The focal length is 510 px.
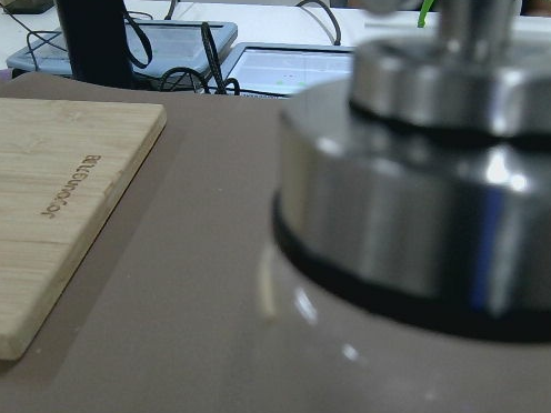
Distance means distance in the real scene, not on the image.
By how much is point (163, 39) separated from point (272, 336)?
2.240 feet

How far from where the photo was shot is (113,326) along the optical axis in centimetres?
25.1

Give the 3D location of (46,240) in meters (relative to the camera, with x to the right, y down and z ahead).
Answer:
(-0.122, 0.018, 0.280)

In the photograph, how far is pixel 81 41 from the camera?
59.7 cm

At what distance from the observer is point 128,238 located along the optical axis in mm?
306

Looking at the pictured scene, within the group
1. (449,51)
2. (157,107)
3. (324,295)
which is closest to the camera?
(324,295)

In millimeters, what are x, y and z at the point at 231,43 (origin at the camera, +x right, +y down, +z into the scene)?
(-70, -261, 839)

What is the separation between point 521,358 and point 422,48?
18.4 cm

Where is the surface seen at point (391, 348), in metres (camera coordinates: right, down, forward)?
(0.053, 0.064, 0.230)

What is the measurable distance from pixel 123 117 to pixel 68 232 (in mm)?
139

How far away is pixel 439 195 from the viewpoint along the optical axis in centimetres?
22.9

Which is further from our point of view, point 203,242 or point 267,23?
point 267,23

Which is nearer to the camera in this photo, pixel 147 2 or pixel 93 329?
pixel 93 329

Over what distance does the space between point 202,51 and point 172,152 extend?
1.364ft

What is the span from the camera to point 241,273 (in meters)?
0.280

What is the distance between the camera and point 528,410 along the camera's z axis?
0.200 meters

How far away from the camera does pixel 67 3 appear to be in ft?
1.886

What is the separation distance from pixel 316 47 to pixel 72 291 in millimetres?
615

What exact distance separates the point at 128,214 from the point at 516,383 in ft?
0.772

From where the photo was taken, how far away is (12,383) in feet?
0.741

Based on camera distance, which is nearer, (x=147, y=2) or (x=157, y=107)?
(x=157, y=107)

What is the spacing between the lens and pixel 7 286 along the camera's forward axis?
0.252 m

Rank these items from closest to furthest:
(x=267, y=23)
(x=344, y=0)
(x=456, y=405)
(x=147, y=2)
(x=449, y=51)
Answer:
(x=456, y=405)
(x=449, y=51)
(x=267, y=23)
(x=147, y=2)
(x=344, y=0)
